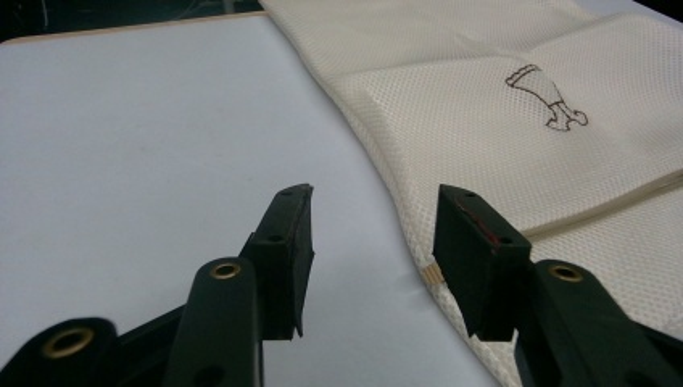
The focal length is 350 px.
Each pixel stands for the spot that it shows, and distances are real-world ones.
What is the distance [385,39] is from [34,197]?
31.5cm

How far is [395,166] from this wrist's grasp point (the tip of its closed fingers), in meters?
0.119

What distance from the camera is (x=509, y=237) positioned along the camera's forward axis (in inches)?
2.97

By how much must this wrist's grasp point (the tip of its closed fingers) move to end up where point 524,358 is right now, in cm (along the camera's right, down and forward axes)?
(2.7, 2.6, -4.4)

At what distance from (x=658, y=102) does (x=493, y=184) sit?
0.739 feet

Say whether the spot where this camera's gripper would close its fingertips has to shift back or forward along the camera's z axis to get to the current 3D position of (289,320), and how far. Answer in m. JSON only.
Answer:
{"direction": "back", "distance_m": 0.035}

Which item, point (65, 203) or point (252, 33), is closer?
point (65, 203)

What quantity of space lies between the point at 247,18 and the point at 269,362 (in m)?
0.331

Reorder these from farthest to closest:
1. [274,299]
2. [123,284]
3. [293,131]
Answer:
1. [293,131]
2. [123,284]
3. [274,299]

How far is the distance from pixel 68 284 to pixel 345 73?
25.0 cm

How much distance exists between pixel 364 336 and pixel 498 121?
20.7cm

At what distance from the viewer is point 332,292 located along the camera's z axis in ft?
0.622

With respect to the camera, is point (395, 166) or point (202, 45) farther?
point (202, 45)

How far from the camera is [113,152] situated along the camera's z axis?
0.774 feet

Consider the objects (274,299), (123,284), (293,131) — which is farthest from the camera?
(293,131)

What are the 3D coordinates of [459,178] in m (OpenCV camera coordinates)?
(0.081, -0.011, 0.240)

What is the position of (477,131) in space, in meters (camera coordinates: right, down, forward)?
(0.107, -0.049, 0.275)

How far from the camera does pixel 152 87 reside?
0.917ft

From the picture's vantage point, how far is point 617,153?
10.56 inches

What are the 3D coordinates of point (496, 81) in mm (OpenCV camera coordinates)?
(139, -100, 311)

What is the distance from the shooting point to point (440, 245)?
105mm

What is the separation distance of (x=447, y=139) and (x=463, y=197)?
0.598 feet

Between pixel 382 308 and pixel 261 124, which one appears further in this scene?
pixel 261 124

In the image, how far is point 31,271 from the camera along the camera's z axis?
0.183m

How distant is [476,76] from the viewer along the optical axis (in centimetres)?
30.7

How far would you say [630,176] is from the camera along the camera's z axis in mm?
249

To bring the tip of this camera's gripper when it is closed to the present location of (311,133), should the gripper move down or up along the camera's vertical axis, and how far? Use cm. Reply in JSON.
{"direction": "up", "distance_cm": 5.3}
